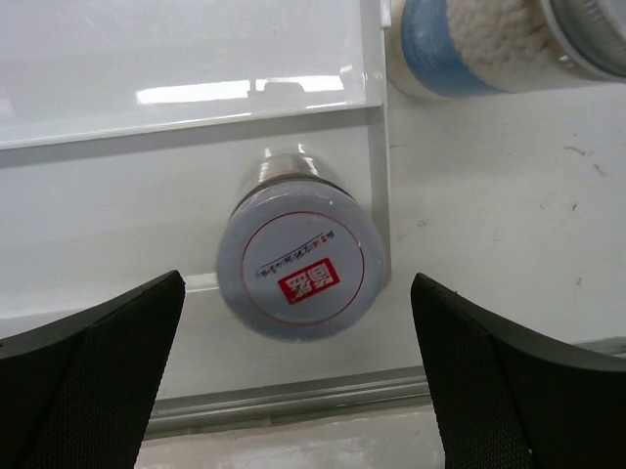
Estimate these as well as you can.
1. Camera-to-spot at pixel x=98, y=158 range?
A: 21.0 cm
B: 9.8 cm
A
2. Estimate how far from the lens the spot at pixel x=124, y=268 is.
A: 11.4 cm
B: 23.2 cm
B
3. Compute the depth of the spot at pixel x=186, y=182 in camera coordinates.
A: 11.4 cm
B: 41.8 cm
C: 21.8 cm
C
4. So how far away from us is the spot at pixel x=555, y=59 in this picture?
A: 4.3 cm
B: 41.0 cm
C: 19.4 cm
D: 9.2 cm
D
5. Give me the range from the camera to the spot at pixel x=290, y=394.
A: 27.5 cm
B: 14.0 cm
A
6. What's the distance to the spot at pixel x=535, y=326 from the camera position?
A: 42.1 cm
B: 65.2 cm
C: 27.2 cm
C
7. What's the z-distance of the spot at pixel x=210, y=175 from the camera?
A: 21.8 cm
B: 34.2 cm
A
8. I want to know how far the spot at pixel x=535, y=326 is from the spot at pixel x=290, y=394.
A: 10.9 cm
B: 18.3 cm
B
